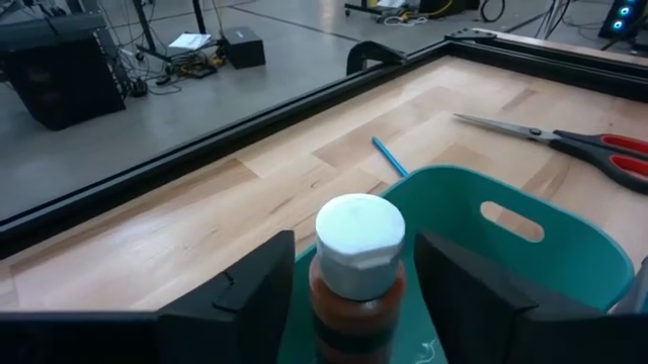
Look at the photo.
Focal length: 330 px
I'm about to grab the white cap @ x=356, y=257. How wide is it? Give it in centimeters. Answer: Somewhere near 2.4cm.
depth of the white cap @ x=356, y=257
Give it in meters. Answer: It's about 0.090m away.
